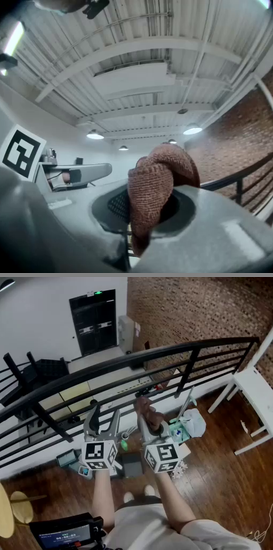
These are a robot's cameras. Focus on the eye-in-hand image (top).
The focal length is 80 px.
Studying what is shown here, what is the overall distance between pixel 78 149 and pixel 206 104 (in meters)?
5.48

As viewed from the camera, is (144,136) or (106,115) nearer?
(106,115)

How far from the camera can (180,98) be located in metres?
2.19

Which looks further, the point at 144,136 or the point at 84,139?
the point at 144,136

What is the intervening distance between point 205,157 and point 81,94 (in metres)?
5.00

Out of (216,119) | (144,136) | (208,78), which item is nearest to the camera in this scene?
(208,78)

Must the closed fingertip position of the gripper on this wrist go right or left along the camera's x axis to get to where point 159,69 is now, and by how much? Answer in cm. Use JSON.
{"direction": "right", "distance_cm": 37.1}

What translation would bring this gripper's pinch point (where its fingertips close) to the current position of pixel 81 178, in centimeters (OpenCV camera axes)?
(-12.6, 3.3, 4.3)

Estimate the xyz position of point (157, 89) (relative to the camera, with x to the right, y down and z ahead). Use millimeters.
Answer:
(453, -1059, 1642)

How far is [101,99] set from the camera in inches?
92.24

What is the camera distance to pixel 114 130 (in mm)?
4559

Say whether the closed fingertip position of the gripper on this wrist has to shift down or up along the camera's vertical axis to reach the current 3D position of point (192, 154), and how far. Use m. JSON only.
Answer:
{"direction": "down", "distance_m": 0.916}

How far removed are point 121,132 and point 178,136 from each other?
3566 mm

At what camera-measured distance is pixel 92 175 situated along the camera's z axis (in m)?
0.17

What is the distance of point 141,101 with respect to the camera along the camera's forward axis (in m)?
2.46

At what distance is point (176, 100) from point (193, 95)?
0.56 m

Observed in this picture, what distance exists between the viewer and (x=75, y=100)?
7.487 feet

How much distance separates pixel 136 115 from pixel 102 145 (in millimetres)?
3364

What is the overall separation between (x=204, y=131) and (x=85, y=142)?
5.48 metres

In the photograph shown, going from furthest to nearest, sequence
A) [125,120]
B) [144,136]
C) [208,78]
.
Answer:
1. [144,136]
2. [125,120]
3. [208,78]

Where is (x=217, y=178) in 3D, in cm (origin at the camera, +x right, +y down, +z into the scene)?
(277.4, 146.8, 178.5)

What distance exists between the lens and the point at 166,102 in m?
2.41

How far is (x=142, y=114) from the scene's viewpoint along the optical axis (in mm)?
2579

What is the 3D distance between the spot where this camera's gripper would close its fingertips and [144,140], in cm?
503.5

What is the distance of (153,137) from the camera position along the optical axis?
5.05 meters

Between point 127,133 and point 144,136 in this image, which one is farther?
point 144,136

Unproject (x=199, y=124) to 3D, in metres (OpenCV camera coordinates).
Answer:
(2.712, -0.545, 2.905)
